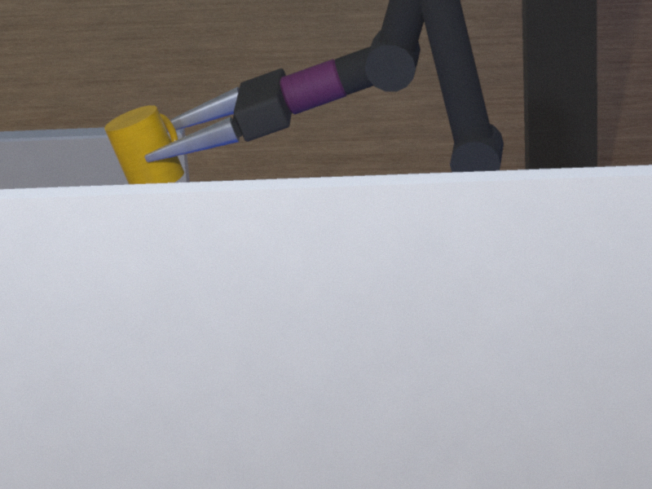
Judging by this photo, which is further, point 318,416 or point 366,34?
point 366,34

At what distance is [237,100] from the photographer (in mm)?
2747

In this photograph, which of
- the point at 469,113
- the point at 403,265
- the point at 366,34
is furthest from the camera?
the point at 366,34

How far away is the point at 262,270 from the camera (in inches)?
71.54

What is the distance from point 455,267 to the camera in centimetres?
180.9

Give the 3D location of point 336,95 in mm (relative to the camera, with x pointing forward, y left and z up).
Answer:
(2740, -13, 189)

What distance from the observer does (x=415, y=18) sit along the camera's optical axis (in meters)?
2.673

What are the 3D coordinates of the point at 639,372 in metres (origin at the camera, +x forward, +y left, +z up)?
(1.845, -0.268, -0.110)

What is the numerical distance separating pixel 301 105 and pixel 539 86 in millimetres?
1905

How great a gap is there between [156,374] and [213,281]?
10.5cm

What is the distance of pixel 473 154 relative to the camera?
2704 millimetres

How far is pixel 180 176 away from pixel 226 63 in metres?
3.049

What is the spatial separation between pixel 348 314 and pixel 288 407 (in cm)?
10.5

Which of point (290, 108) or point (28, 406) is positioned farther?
point (290, 108)

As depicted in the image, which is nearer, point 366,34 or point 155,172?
point 155,172

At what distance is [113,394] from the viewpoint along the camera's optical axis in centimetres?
187.5

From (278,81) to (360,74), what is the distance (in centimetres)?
11.0

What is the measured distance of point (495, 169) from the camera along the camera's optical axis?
106.63 inches

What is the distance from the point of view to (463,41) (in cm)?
266.1

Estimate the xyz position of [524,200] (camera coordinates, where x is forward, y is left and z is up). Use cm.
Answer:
(178.0, -16.4, 3.6)

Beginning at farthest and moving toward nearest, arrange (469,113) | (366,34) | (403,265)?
(366,34) > (469,113) > (403,265)

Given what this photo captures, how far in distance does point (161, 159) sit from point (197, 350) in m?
0.915

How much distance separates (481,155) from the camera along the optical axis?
270.3 cm
